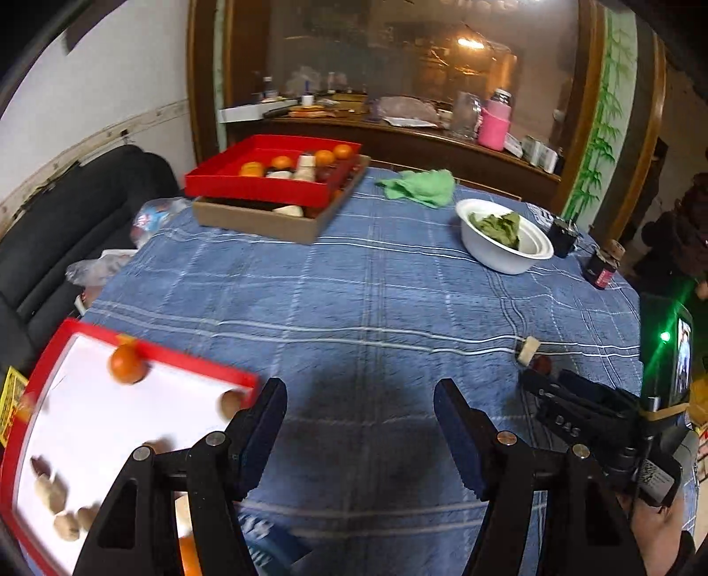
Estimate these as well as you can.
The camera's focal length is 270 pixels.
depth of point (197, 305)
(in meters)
0.255

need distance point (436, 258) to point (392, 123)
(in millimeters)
568

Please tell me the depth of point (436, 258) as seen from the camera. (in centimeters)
33.7

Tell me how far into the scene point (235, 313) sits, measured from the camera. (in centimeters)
25.2

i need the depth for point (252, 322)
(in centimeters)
24.6

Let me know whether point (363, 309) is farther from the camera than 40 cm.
No

